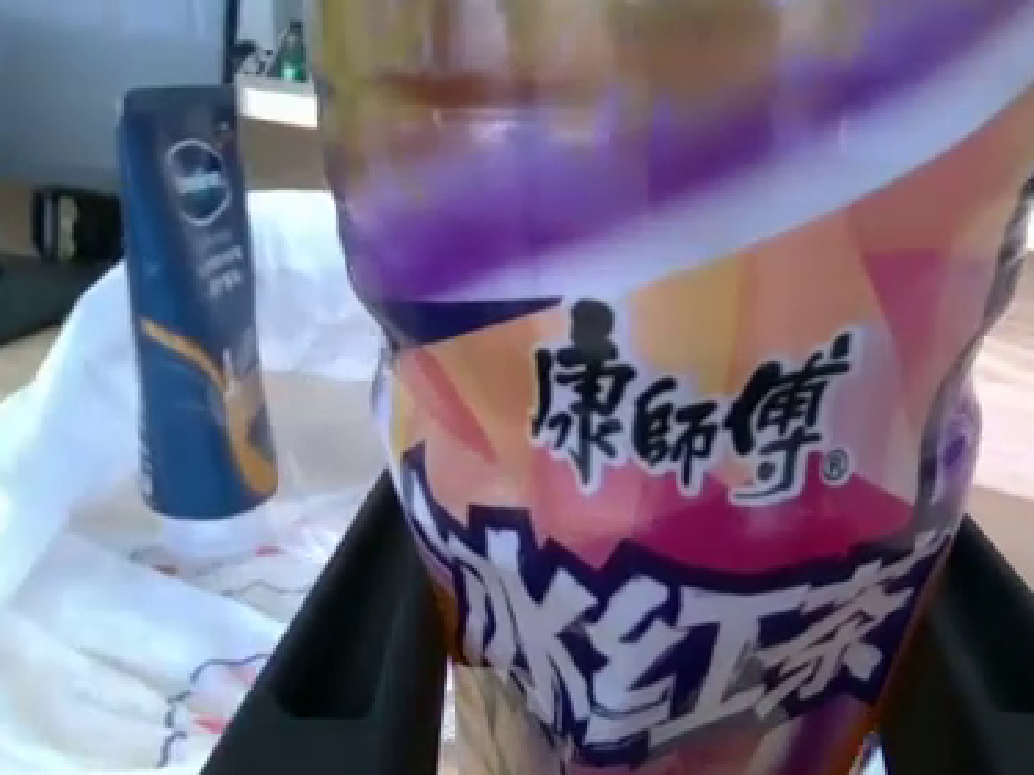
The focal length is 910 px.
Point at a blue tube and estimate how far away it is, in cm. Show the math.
Pixel: (210, 478)
Opposite edges: (183, 89), (212, 518)
Apparent size = sqrt((212 - 183)**2 + (518 - 89)**2) = 430 px
True size ~ 18.1 cm
Depth = focal length * true size / apparent size = 910 * 18.1 / 430 = 38.3 cm
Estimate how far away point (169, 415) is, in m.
0.393
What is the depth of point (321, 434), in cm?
46.6
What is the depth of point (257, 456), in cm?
42.3
